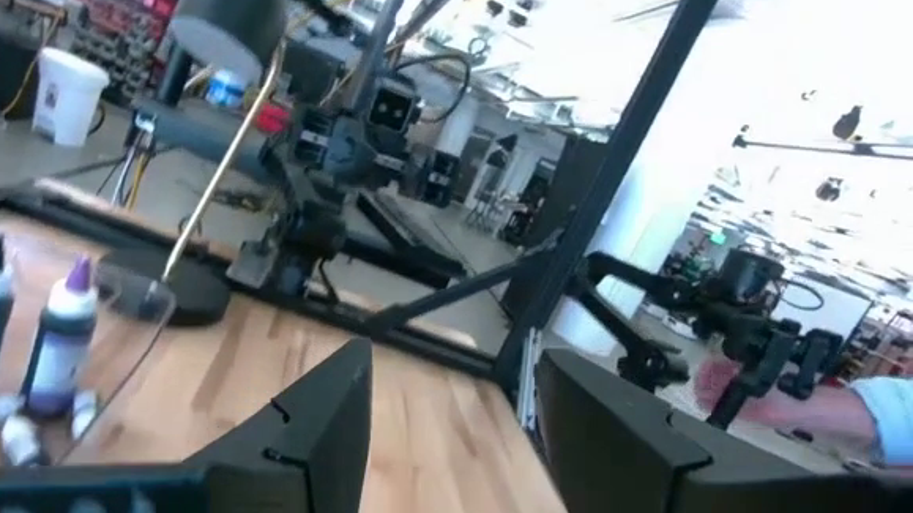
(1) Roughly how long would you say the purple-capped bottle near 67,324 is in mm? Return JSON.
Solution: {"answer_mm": 119}
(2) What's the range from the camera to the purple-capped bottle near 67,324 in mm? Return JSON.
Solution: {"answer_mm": 347}
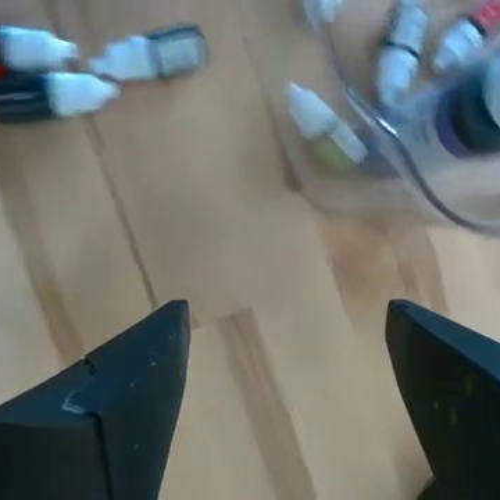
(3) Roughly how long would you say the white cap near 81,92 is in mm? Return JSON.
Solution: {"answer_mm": 28}
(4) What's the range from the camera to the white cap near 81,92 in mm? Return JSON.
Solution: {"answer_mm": 186}
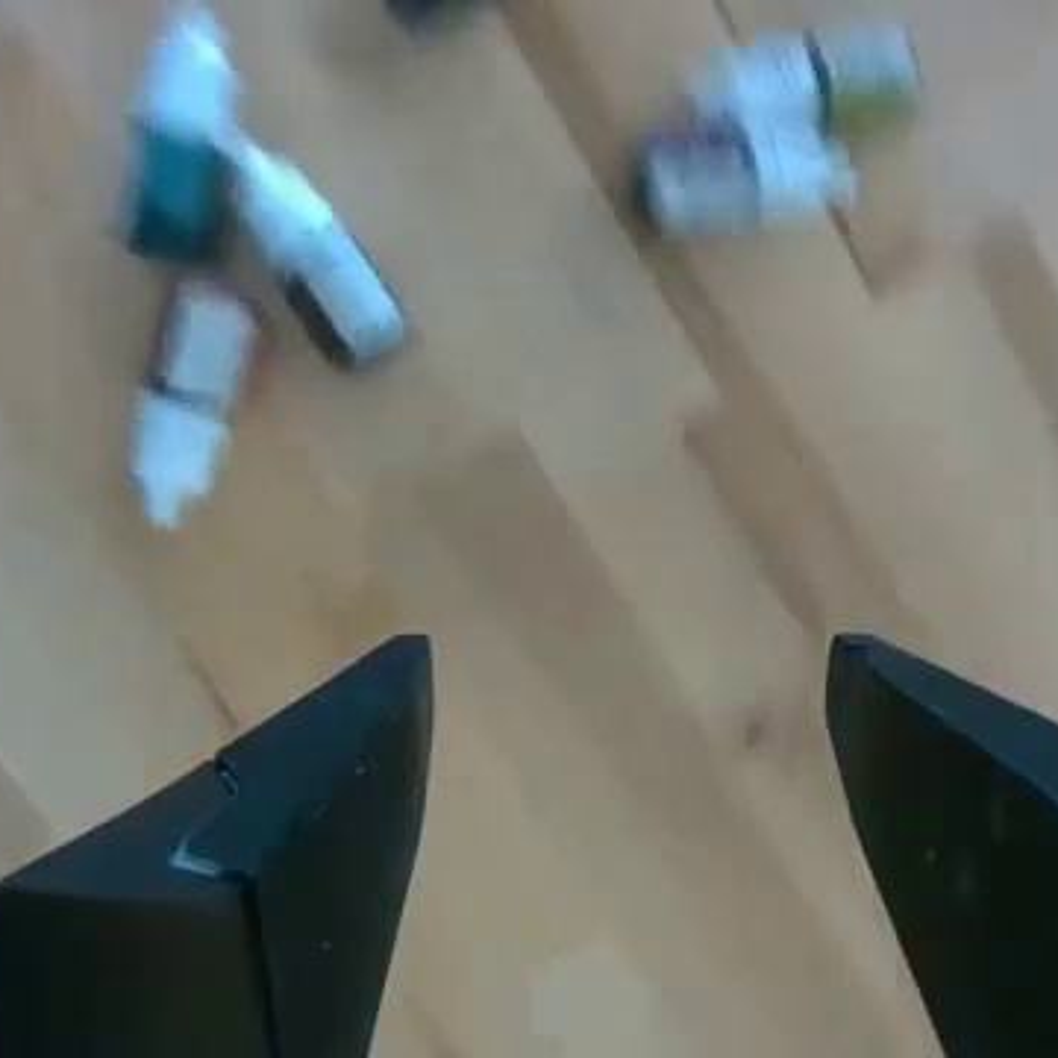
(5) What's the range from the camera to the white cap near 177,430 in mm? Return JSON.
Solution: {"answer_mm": 190}
